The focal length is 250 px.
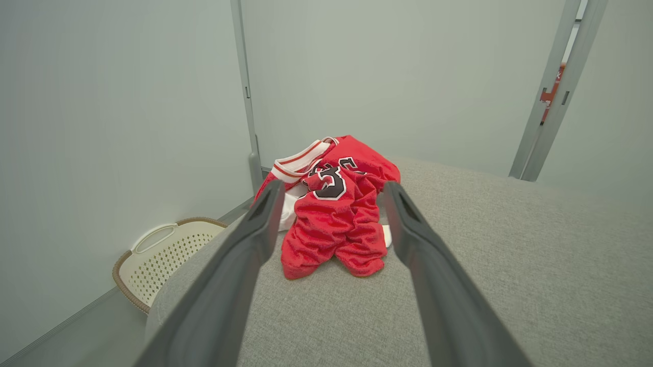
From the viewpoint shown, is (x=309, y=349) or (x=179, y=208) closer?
(x=309, y=349)

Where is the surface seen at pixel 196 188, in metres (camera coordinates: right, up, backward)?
(-0.371, -0.039, -0.706)

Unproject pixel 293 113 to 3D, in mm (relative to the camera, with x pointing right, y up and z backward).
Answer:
(-132, 246, -997)

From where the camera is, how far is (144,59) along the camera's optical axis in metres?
0.508

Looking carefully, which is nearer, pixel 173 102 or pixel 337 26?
pixel 173 102

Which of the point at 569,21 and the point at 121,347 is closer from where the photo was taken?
the point at 121,347

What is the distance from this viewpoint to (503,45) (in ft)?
2.078

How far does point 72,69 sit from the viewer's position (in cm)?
41.0

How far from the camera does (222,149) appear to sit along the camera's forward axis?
2.469 ft

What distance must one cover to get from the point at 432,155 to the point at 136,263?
0.895m

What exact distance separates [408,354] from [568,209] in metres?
0.350

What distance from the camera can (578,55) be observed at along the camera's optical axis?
22.62 inches

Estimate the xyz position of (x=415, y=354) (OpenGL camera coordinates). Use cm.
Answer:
(7.4, -15.0, -20.2)

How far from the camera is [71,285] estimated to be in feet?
1.580

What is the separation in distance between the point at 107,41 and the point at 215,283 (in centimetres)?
60.7

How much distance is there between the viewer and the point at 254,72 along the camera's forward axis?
99.5 cm

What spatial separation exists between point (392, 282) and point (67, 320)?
2.272 ft

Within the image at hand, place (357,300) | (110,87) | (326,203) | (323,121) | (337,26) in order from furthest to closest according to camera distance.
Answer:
(323,121), (337,26), (110,87), (326,203), (357,300)

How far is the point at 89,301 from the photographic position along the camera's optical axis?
1.699 ft

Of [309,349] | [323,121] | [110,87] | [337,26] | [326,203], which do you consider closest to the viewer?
[309,349]

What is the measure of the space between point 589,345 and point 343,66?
837mm

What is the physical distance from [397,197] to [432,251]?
27 mm

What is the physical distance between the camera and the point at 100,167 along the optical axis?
0.488 metres
